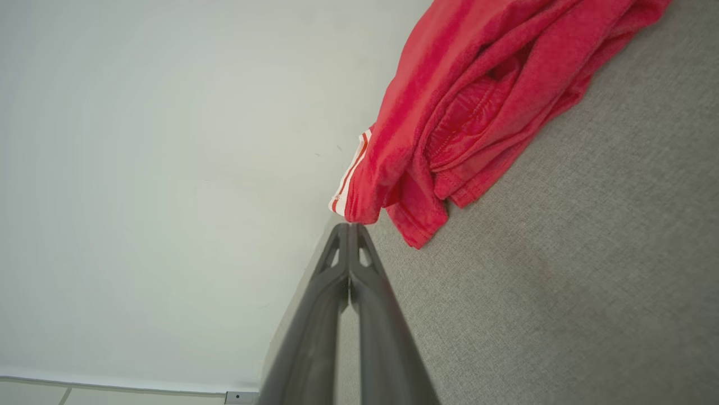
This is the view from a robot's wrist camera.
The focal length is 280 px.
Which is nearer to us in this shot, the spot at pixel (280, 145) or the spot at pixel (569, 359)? the spot at pixel (569, 359)
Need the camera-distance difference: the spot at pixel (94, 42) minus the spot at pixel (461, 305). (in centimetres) 25.2 cm
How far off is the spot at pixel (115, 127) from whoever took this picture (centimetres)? 50.6 cm
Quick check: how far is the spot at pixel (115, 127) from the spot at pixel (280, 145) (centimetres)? 30.5 cm
